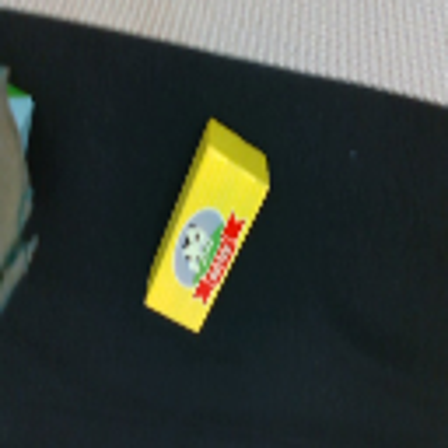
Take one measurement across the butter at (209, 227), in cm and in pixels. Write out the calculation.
Physical span ≈ 3.7 cm
Edges: (172, 212), (241, 240)
Span in the image = sqrt((241 - 172)^2 + (240 - 212)^2) = 74 px
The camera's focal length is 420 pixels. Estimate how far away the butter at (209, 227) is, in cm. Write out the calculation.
Distance from the camera = focal length * physical span / span in the image = 420 * 3.7 / 74 = 21.0 cm
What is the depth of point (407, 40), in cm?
19.3
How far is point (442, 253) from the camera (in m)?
0.248
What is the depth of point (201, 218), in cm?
21.6
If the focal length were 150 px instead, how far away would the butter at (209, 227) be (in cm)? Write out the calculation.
Distance from the camera = focal length * physical span / span in the image = 150 * 3.7 / 74 = 7.5 cm
